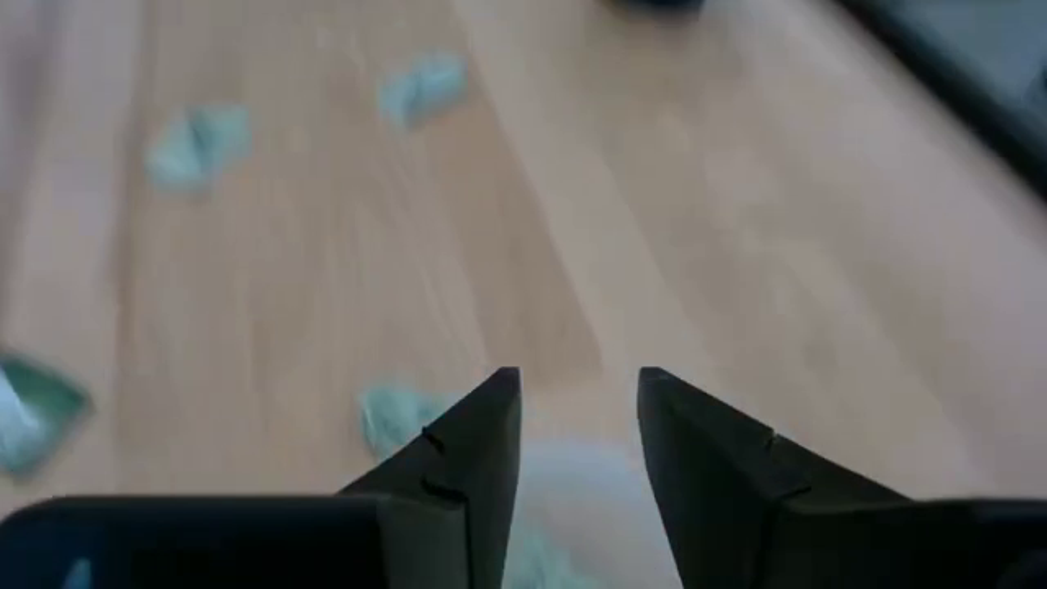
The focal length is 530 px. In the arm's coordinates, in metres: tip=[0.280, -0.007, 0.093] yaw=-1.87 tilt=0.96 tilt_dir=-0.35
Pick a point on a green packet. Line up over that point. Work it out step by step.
Green packet: pixel (44, 403)
Going straight down, the gripper lands at: (537, 504)
Gap right in the picture ~ -0.183 m
Gap up in the picture ~ 0.028 m
Picture right, in the arm's axes = (cos(yaw), sin(yaw)) = (cos(-1.87), sin(-1.87)) = (-0.295, -0.956)
Picture up, in the arm's axes = (-sin(yaw), cos(yaw)) = (0.956, -0.295)
Move = gap right * picture right + gap up * picture up = -0.183 * (-0.295, -0.956) + 0.028 * (0.956, -0.295) = (0.081, 0.167) m
Target = tip + move = (0.280, -0.007) + (0.081, 0.167) = (0.361, 0.160) m
Distance to move = sqrt(0.081**2 + 0.167**2) = 0.186 m
Lined up already (within 0.02 m)? 0.186 >= 0.02, so no
